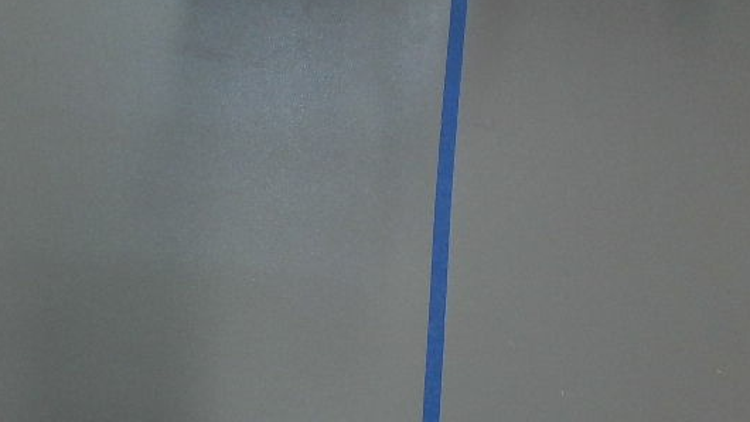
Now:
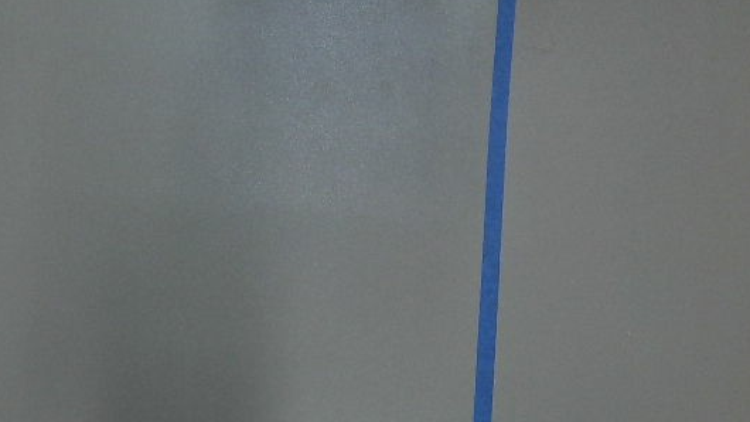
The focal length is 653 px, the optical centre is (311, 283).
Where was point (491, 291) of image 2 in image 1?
[436, 350]
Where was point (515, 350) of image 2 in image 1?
[458, 408]
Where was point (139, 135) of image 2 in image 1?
[99, 193]
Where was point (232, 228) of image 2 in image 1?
[189, 286]
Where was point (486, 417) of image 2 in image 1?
out of view
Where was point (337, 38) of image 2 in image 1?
[294, 108]
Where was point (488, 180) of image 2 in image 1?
[434, 246]
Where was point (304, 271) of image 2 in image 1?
[259, 329]
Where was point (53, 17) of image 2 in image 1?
[16, 76]
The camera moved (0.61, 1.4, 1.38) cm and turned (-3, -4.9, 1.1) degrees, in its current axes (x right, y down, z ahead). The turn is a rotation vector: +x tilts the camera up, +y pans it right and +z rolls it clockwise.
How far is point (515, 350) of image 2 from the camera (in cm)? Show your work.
Same point in image 1: (458, 408)
Lens distortion: small
With the camera's turn undone = (458, 408) rotated by (3, 4.9, -1.1) degrees = (519, 372)
Disparity in y = 372 − 350 = 22 px
Pixels from centre = 372 − 283 = 89 px
Depth = (focal length × move down − pixels from centre × move ahead) ÷ disparity = (653 × 1.4 − 89 × 1.38) ÷ 22 = (914.2 − 122.82) ÷ 22 = 791.38 ÷ 22 = 36.0 cm
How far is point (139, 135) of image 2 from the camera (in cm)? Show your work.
Same point in image 1: (99, 193)
Lens distortion: small
With the camera's turn undone = (99, 193) rotated by (3, 4.9, -1.1) degrees = (156, 164)
Disparity in y = 164 − 135 = 29 px
Pixels from centre = 164 − 283 = -119 px
Depth = (focal length × move down − pixels from centre × move ahead) ÷ disparity = (653 × 1.4 − (-119) × 1.38) ÷ 29 = (914.2 − (-164.22)) ÷ 29 = 1078.42 ÷ 29 = 37.2 cm
